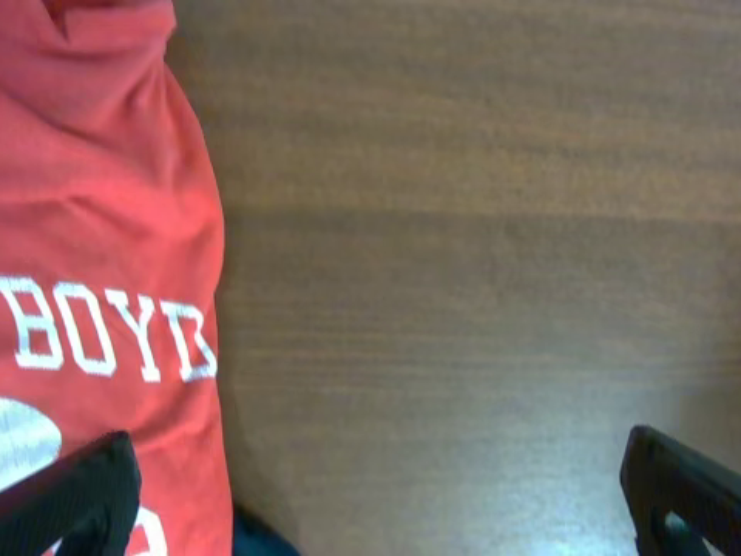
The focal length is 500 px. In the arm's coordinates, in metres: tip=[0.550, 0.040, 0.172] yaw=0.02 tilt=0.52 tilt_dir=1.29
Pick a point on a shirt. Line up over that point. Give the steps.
Shirt: at (59, 232)
Where the gripper would land: (325, 353)
Gap right in the picture ≈ -0.119 m
Gap up in the picture ≈ 0.057 m
Picture right, in the arm's axes = (cos(yaw), sin(yaw)) = (cos(0.02), sin(0.02)) = (1.000, 0.020)
Picture up, in the arm's axes = (-sin(yaw), cos(yaw)) = (-0.020, 1.000)
Move = gap right × picture right + gap up × picture up = -0.119 × (1.000, 0.020) + 0.057 × (-0.020, 1.000) = (-0.120, 0.055) m
Goal = tip + move = (0.550, 0.040) + (-0.120, 0.055) = (0.430, 0.095) m
Length of the move = √((-0.120)² + 0.055²) = 0.132 m
Lined up to begin with (within 0.02 m)? 0.132 ≥ 0.02, so no
